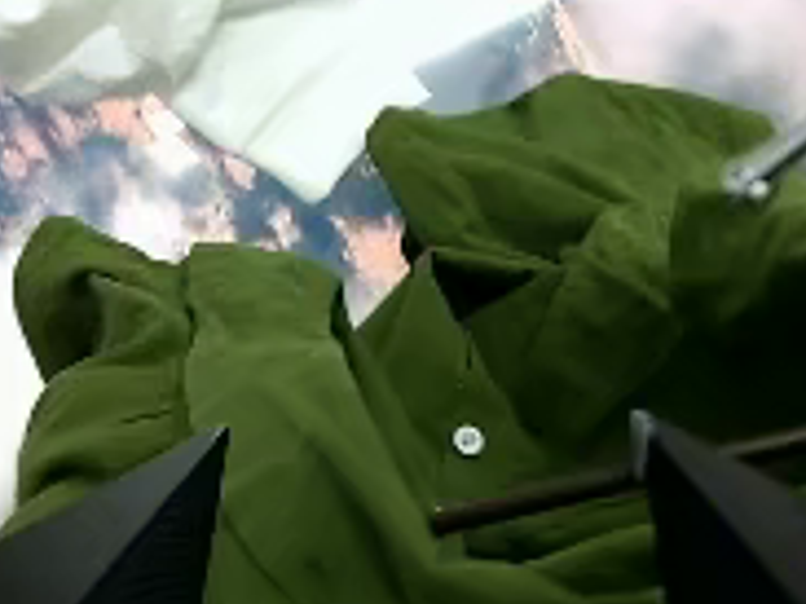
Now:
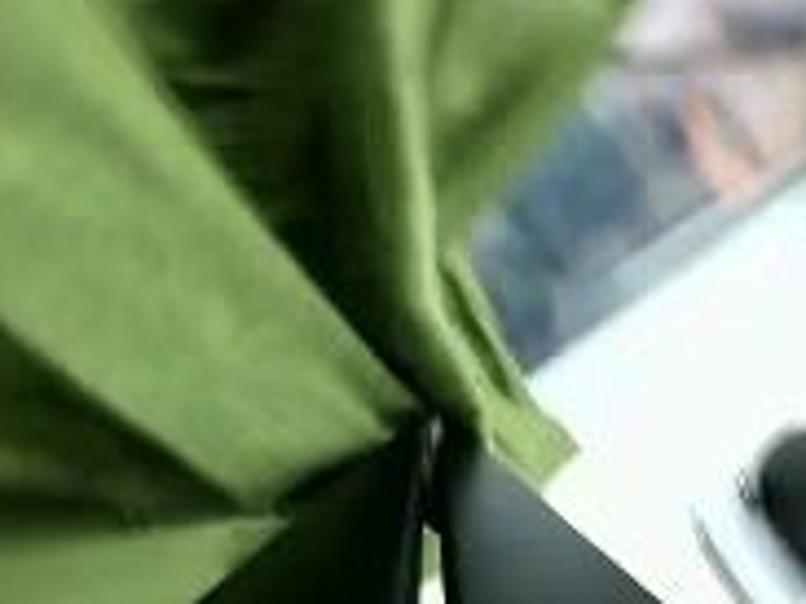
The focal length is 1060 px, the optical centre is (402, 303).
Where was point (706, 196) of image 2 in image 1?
out of view
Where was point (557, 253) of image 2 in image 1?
out of view
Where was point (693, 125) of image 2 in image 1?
out of view
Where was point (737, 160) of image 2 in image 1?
out of view
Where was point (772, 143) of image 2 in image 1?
out of view
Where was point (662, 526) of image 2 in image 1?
out of view
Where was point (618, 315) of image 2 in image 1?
out of view
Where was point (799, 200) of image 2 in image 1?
out of view
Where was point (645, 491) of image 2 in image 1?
out of view
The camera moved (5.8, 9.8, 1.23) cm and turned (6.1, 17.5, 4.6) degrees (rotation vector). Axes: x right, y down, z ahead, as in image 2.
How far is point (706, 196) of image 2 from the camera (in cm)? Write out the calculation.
Match in image 1: out of view, so can't triangulate
Depth ≈ 77.3 cm
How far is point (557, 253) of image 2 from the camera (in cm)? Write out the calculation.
Match in image 1: out of view, so can't triangulate
Depth ≈ 69.3 cm
